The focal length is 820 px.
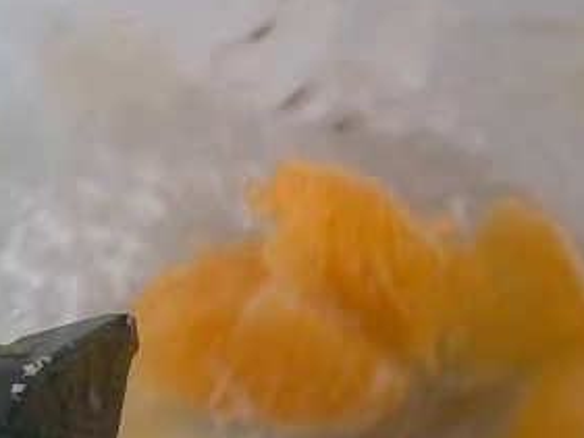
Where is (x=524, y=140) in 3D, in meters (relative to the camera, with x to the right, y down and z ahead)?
(0.040, -0.014, 0.141)

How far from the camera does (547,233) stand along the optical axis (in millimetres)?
128

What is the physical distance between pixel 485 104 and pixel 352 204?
0.035 m

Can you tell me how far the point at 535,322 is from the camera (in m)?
0.123

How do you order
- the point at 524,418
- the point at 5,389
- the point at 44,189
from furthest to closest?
the point at 44,189
the point at 524,418
the point at 5,389

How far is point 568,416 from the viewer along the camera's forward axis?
0.110 metres

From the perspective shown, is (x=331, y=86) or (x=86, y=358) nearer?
(x=86, y=358)

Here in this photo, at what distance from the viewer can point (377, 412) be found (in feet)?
0.399

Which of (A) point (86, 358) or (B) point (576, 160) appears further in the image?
(B) point (576, 160)

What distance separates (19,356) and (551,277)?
0.081m

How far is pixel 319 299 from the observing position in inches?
4.82

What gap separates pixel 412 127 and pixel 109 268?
57 mm

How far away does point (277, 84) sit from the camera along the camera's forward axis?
0.474 ft

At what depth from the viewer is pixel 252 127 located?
0.471ft

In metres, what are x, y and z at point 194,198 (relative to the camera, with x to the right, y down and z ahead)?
(-0.017, -0.003, 0.142)

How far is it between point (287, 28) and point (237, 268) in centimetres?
4.6

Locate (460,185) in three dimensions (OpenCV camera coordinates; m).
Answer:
(0.029, -0.006, 0.140)

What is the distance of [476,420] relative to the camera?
4.69 inches

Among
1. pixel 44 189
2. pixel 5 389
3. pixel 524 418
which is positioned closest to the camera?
pixel 5 389

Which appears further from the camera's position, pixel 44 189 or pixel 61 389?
pixel 44 189

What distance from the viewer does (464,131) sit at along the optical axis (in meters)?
0.142

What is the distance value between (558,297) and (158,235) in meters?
0.066
